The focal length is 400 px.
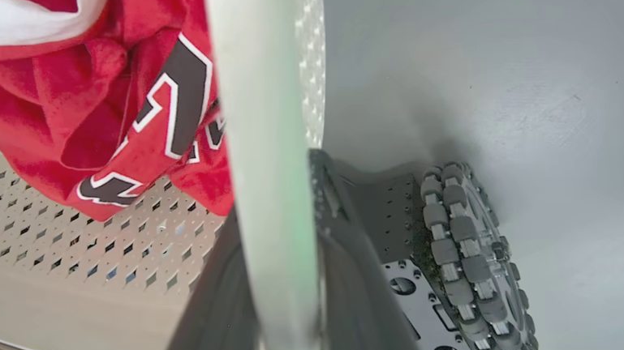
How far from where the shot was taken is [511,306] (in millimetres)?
328

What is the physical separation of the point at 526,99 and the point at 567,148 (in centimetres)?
6.6

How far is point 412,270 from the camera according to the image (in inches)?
13.30

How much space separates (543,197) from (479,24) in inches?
7.63

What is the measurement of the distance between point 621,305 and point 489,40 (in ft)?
1.134

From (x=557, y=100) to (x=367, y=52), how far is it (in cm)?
17.9

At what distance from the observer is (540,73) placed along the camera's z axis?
14.38 inches

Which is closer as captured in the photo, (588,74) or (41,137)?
(41,137)

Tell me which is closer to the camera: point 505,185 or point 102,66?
point 102,66

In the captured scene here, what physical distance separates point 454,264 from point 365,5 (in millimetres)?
241

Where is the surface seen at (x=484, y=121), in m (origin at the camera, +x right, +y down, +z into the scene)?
(0.170, -0.053, 0.401)

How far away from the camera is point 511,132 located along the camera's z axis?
40.0 cm

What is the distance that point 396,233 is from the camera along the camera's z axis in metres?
0.370

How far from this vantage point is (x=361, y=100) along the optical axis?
42.0 cm

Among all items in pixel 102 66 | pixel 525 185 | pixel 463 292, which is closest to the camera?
pixel 102 66

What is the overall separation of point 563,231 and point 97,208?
0.448 m

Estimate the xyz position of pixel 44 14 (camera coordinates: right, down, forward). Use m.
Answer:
(-0.120, -0.072, 0.163)

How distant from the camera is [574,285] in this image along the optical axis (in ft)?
1.558

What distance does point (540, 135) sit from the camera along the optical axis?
1.295 ft

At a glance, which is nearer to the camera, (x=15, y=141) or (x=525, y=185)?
(x=15, y=141)

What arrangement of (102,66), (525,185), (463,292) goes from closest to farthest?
(102,66) → (463,292) → (525,185)

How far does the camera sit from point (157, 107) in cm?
18.2

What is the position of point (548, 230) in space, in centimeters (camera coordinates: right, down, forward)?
(25.2, 5.8, 44.6)
